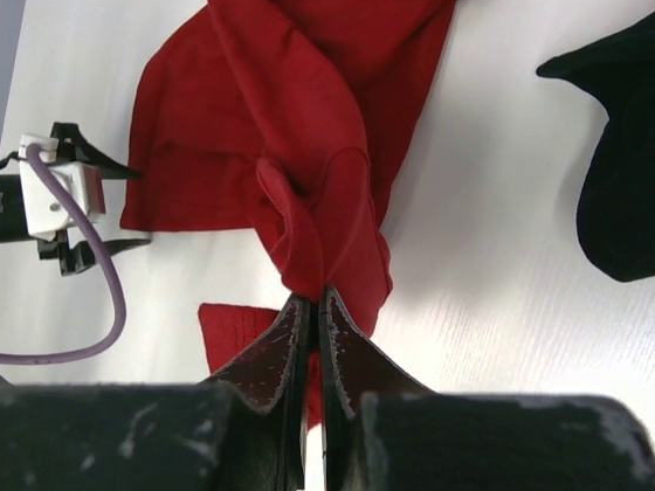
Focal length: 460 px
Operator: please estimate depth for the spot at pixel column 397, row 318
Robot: From where the picture was taken, the spot at pixel column 397, row 318 is about 14.0 inches away.
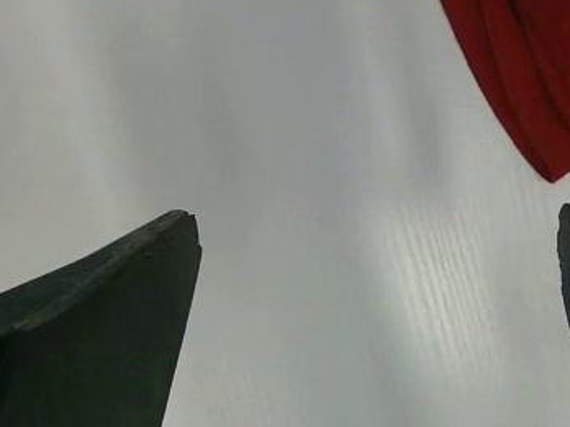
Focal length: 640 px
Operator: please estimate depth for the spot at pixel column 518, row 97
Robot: From where the picture was taken, the spot at pixel column 518, row 97 is about 11.5 inches away.
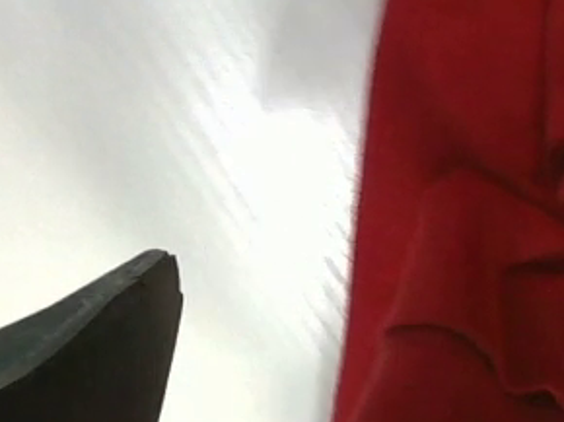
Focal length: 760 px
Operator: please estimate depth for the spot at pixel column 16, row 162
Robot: From where the picture was taken, the spot at pixel column 16, row 162 is about 8.0 inches away.
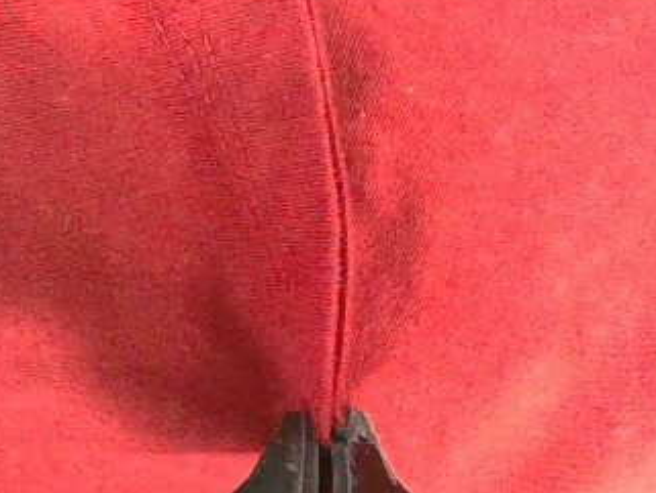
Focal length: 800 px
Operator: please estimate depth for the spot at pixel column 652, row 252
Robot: From where the picture was taken, the spot at pixel column 652, row 252 is about 5.6 inches away.
